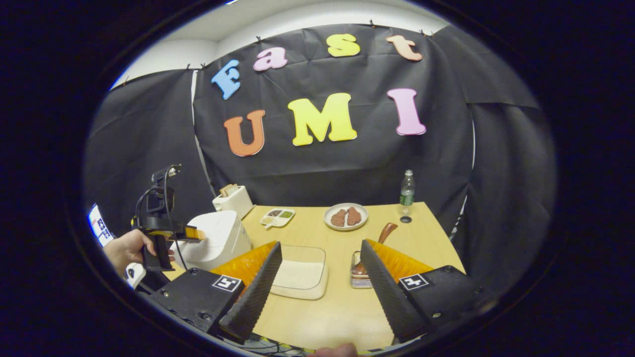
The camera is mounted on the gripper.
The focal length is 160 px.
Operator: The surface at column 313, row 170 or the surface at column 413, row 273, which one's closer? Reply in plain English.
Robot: The surface at column 413, row 273 is closer.
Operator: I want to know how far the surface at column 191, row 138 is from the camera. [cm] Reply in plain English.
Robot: Roughly 78.7 centimeters.
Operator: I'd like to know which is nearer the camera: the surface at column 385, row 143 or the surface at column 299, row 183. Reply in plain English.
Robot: The closer one is the surface at column 385, row 143.
